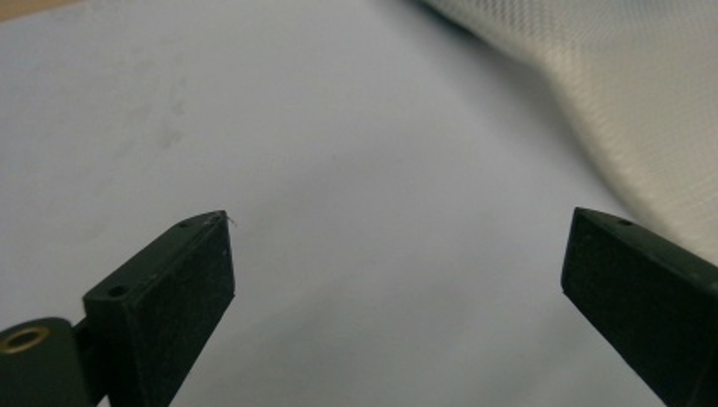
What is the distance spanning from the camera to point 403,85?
0.619 feet

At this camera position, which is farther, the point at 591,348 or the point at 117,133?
the point at 117,133

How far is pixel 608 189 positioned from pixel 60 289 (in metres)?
0.21

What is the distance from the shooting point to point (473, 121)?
0.17 meters

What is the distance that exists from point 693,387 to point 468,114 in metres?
0.14

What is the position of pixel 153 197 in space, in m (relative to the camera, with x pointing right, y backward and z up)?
(-0.087, -0.155, 0.003)

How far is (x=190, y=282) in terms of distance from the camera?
0.07 m

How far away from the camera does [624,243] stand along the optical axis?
0.241 feet

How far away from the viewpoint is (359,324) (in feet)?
0.40

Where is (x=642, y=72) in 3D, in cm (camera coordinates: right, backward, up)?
(13.1, -16.8, 6.1)

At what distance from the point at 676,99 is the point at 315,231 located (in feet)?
0.56

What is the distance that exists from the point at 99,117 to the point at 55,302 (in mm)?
99

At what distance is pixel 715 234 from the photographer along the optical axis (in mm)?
134

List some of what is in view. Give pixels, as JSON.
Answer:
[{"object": "mesh laundry bag", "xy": [608, 92]}]

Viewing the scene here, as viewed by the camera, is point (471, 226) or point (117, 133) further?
point (117, 133)

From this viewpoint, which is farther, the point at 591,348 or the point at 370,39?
the point at 370,39

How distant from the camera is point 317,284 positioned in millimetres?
130

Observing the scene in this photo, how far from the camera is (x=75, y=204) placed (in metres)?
0.15
